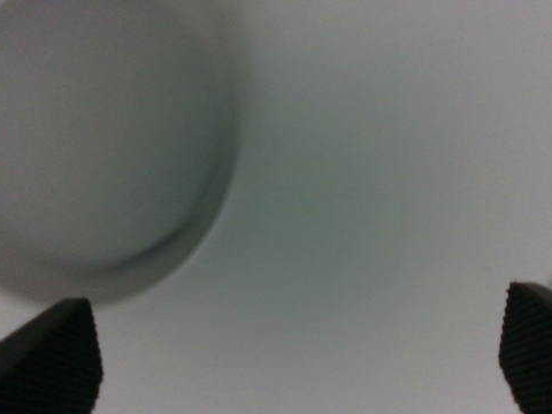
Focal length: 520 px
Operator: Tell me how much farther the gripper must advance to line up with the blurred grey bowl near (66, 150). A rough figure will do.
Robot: Roughly 19 centimetres
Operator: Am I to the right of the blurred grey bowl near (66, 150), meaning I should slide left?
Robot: Yes
